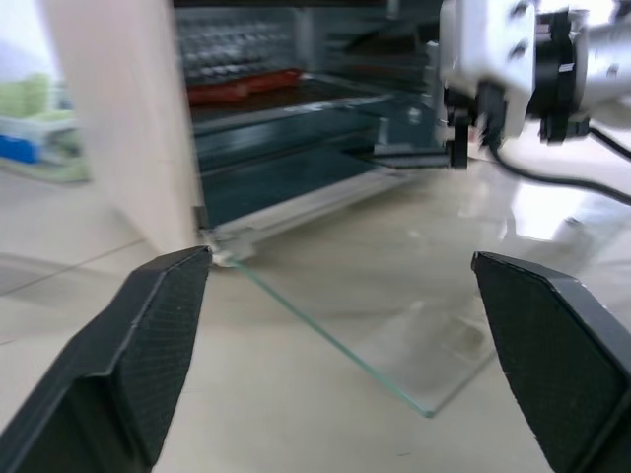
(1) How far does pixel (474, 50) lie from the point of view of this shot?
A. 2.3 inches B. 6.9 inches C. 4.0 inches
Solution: B. 6.9 inches
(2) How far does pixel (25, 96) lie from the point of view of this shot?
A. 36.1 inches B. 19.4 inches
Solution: B. 19.4 inches
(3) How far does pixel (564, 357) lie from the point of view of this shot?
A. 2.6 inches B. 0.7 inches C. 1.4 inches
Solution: A. 2.6 inches
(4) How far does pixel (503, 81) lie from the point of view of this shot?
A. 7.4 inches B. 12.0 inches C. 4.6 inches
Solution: A. 7.4 inches
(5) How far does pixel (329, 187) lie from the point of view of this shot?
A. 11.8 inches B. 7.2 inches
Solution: A. 11.8 inches
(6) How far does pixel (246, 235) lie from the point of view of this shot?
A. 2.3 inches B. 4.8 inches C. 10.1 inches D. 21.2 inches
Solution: C. 10.1 inches
